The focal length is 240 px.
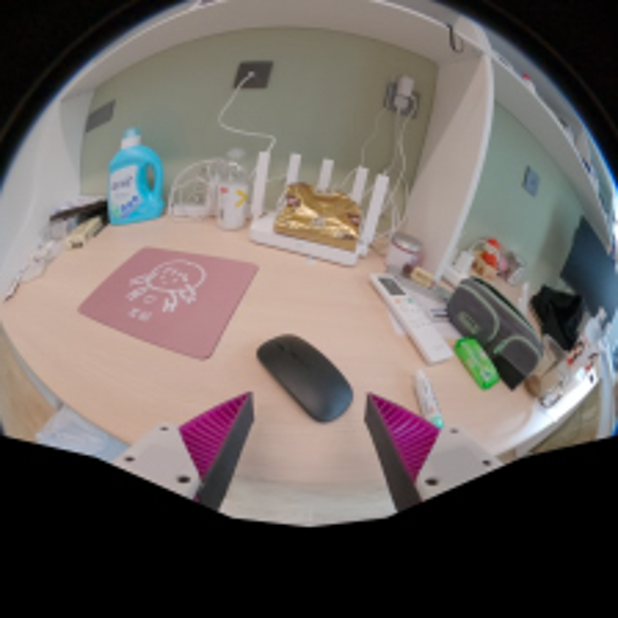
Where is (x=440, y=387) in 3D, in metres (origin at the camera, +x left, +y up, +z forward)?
(-0.166, -0.101, 0.263)

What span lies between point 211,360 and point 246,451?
0.355 feet

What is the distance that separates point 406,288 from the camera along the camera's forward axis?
1.385 feet

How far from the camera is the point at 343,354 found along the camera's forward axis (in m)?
0.28

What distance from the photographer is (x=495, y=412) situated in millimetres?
234

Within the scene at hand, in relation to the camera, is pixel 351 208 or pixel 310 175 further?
pixel 310 175

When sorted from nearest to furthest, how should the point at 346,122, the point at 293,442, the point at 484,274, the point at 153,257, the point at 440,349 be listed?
1. the point at 293,442
2. the point at 440,349
3. the point at 153,257
4. the point at 346,122
5. the point at 484,274

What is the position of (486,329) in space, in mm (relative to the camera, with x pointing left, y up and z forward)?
(-271, -33, 293)

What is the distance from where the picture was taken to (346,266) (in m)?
0.46

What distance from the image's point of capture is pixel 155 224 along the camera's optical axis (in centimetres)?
49.2

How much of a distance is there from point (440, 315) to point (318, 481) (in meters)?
0.33

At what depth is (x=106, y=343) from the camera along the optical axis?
0.22m

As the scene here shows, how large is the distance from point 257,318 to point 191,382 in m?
0.12

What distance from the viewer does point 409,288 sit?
0.42 m

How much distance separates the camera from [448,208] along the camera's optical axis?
389 millimetres

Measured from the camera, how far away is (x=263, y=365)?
25.2 centimetres

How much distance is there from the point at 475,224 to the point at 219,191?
2.402 ft

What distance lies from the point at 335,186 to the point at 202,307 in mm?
455

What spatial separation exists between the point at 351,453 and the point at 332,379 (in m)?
0.08

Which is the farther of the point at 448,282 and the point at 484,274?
the point at 484,274

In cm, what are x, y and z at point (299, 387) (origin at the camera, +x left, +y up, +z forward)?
(0.9, -7.4, 21.6)

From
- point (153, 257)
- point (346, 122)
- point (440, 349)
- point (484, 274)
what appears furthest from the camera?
point (484, 274)

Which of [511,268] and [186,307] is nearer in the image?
[186,307]
